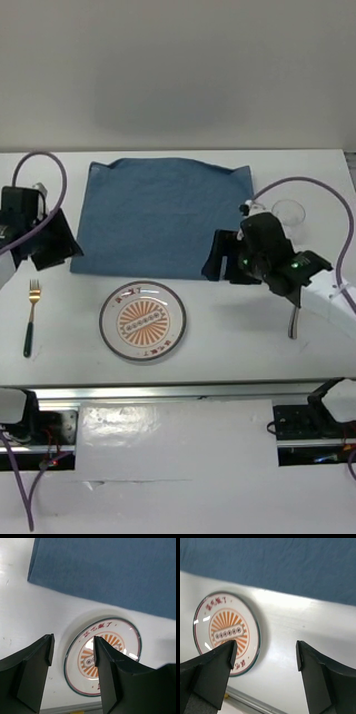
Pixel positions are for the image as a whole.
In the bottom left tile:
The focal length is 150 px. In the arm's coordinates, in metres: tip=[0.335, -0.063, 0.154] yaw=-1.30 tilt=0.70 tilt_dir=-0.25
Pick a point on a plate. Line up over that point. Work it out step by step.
Plate: at (125, 639)
Going straight down, the gripper lands at: (45, 609)
Error right in the image ~ 0.190 m
Error up in the image ~ -0.091 m
Image right, in the arm's axes = (cos(yaw), sin(yaw)) = (cos(-1.30), sin(-1.30)) = (0.267, -0.964)
Image up, in the arm's axes = (-sin(yaw), cos(yaw)) = (0.964, 0.267)
Move = error right * image right + error up * image up = 0.190 * (0.267, -0.964) + (-0.091) * (0.964, 0.267) = (-0.037, -0.207) m
New position = tip + move = (0.335, -0.063) + (-0.037, -0.207) = (0.298, -0.270) m
Length of the move = sqrt((-0.037)**2 + (-0.207)**2) = 0.210 m
Lined up before the move (within 0.02 m)? 0.210 >= 0.02, so no
